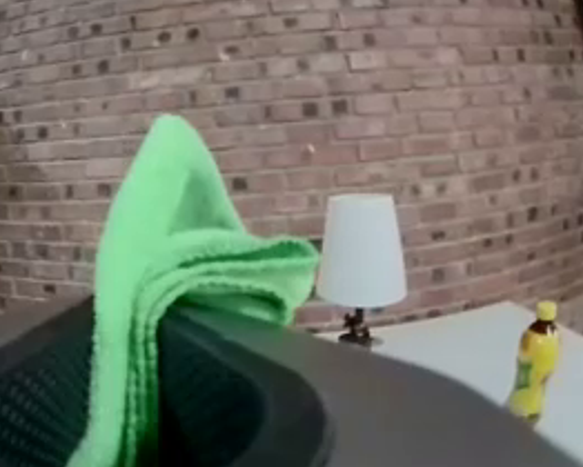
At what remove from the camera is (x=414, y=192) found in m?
0.987

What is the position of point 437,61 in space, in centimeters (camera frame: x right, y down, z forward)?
(45.1, -44.9, 94.4)

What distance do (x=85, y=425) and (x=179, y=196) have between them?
84 mm

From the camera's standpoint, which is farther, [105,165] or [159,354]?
[105,165]

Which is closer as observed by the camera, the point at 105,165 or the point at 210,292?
the point at 210,292

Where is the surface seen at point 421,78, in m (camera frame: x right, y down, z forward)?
(0.390, -0.397, 0.940)

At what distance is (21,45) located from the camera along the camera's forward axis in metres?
0.652

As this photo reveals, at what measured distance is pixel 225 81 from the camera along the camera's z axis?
32.20 inches

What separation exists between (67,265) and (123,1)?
79.9 cm

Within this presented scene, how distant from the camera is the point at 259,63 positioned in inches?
32.66

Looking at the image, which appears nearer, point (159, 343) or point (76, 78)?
point (159, 343)

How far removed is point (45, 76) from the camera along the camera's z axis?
694mm

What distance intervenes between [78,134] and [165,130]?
853mm

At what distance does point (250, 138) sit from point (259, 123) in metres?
0.047

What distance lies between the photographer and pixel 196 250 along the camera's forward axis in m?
0.106

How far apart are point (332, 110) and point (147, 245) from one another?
87.2 cm

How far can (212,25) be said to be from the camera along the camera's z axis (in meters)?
0.782

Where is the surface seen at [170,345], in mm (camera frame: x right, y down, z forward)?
(-34, 36, 103)

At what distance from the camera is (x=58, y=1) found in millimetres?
654

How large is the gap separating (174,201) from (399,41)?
1.013m

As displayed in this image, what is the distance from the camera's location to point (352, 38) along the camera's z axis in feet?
2.876
